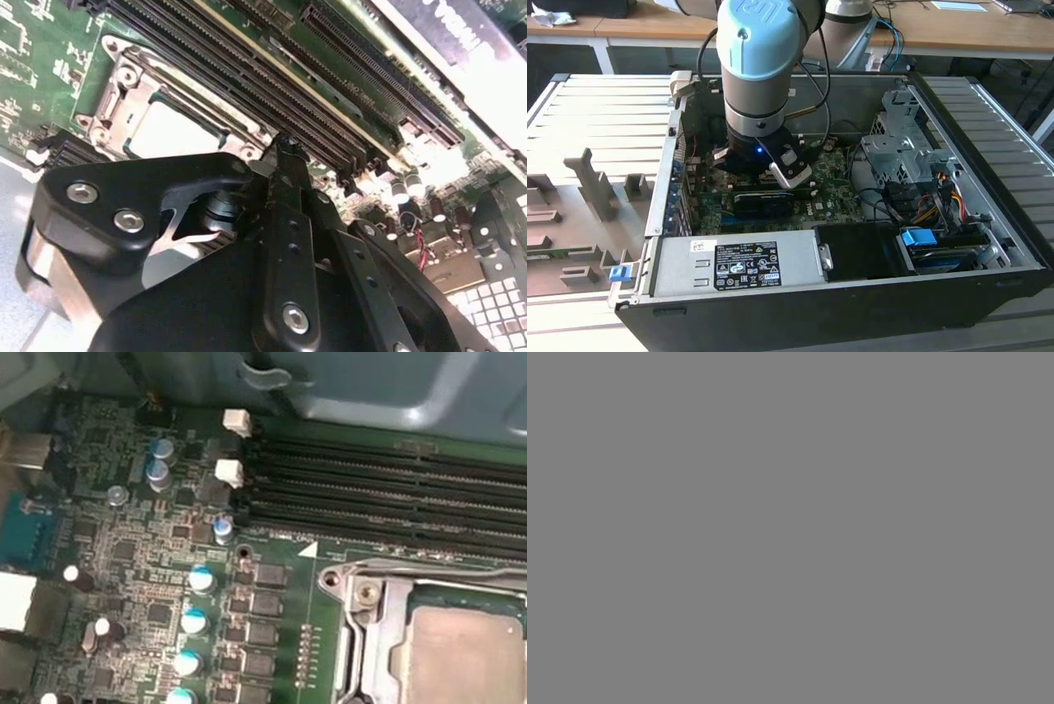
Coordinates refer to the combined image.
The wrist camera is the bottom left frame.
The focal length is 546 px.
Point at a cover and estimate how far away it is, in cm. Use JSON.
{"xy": [466, 674], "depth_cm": 17.8}
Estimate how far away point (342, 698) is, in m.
0.178
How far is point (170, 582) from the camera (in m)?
0.192
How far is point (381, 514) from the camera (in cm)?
20.0
